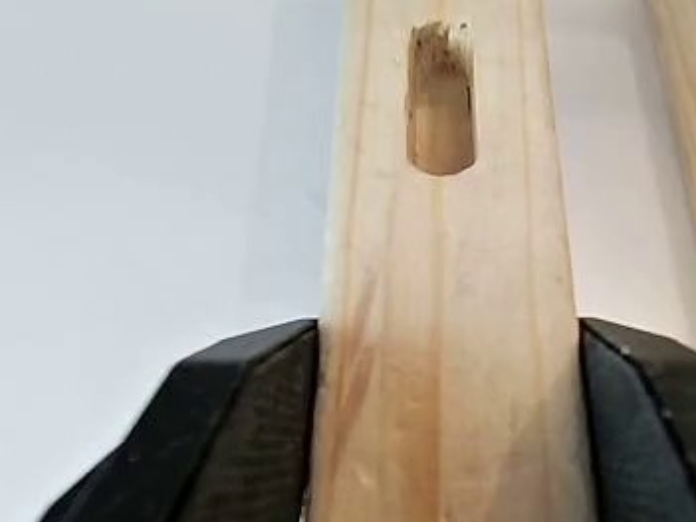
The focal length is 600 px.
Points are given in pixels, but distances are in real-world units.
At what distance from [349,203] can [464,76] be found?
38 millimetres

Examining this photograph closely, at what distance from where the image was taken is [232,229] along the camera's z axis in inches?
6.14

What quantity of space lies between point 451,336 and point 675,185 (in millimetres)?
115

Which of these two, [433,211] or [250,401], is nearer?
[250,401]

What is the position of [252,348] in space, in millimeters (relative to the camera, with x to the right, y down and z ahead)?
(-12, 12, 82)

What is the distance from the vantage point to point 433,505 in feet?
0.26

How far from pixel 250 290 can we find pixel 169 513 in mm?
90

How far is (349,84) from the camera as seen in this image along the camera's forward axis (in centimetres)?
11.6

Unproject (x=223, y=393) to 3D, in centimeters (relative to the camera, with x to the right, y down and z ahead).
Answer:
(-1.4, 1.5, 7.0)

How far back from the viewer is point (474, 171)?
103 mm

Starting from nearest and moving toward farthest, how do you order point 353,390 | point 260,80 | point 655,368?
point 655,368, point 353,390, point 260,80

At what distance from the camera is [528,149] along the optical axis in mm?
103

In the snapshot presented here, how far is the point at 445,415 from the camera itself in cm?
8.3

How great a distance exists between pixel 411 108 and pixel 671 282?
86 millimetres

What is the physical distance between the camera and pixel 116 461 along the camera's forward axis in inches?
2.50

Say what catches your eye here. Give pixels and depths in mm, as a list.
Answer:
- loose leg [451,374]: 86 mm

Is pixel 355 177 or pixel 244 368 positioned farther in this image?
pixel 355 177

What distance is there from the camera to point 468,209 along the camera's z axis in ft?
0.33
